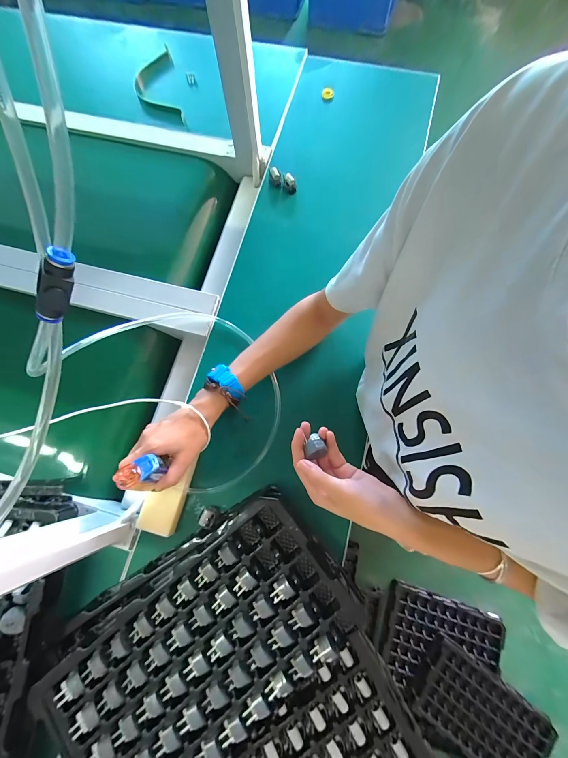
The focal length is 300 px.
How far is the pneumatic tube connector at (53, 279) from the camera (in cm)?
17.8
